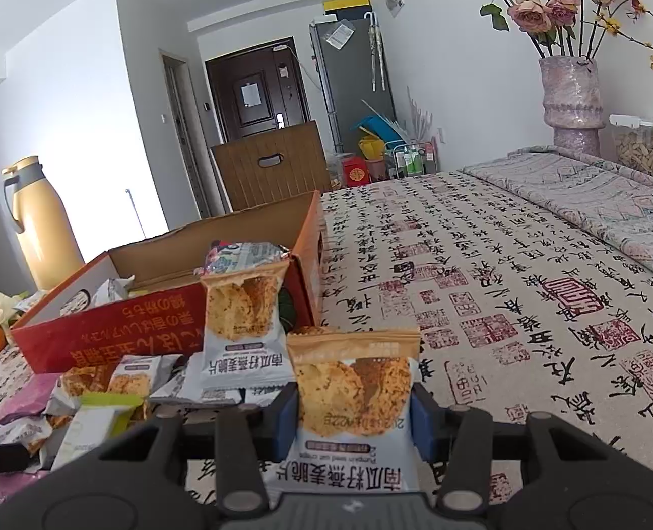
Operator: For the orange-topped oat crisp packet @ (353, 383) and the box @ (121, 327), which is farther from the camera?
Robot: box
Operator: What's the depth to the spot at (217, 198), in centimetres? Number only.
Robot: 427.8
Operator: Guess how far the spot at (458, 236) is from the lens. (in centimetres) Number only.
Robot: 41.3
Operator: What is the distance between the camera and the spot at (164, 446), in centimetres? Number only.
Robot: 6.9
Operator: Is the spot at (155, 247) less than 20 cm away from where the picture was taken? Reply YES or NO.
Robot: NO.
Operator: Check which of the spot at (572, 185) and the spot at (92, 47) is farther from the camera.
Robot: spot at (92, 47)
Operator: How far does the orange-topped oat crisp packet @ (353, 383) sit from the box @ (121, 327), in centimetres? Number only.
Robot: 22.6
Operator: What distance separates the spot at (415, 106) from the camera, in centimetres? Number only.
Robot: 230.9
